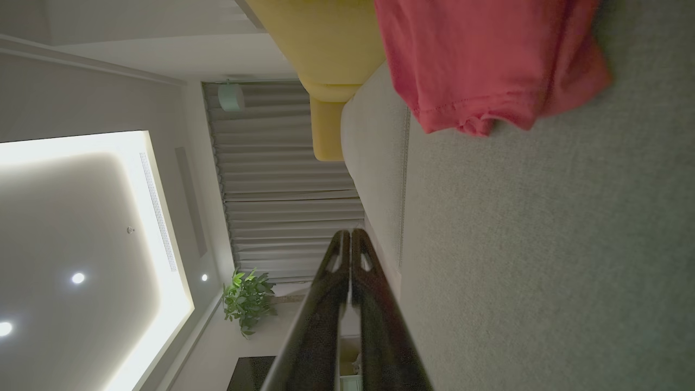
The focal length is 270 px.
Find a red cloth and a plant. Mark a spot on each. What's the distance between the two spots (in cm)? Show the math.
Red cloth: at (493, 60), depth ≈ 13.1 cm
Plant: at (247, 295), depth ≈ 335.7 cm
Gap in the image plane ≈ 171.1 cm
Depth gap = 335.7 - 13.1 = 322.6 cm
Total distance = √(gap in the image plane² + depth gap²) = √(171.1² + 322.6²) = 365.2 cm
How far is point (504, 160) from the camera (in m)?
0.164
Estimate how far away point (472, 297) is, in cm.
20.5
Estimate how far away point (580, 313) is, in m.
0.120
